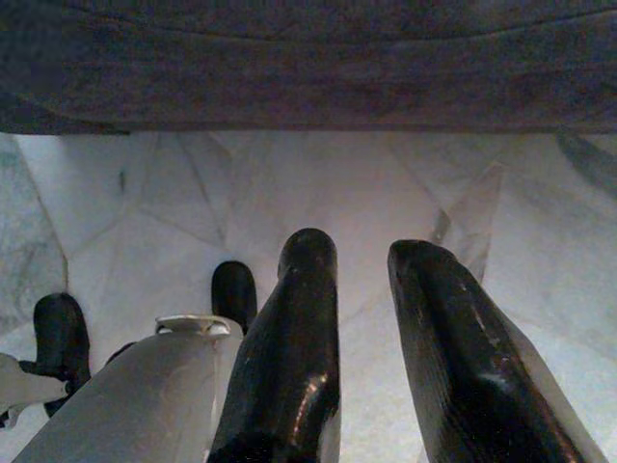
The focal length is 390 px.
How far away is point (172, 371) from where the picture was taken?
0.215 m

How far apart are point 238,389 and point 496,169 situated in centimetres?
72.4

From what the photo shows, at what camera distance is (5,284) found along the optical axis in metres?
0.605

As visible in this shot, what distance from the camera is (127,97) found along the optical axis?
0.976 ft

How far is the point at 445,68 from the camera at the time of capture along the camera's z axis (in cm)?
29.2

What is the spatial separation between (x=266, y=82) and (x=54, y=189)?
49.3 centimetres

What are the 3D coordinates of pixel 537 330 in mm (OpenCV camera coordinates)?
(409, 183, 695)

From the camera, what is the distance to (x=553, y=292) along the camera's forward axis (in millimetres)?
699

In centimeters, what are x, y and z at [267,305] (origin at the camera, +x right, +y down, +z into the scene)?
(-0.8, 1.4, 7.2)

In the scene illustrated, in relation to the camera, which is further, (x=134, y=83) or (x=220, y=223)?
(x=220, y=223)

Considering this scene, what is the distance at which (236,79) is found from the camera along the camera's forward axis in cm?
28.9

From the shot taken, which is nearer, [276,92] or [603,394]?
[276,92]

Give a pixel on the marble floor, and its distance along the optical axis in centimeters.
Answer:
[288, 194], 64.8 centimeters

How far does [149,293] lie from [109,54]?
18.06 inches

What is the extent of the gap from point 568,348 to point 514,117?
1.733ft

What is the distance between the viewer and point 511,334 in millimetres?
63

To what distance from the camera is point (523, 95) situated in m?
0.337

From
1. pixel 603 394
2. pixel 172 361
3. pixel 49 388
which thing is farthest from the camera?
pixel 603 394
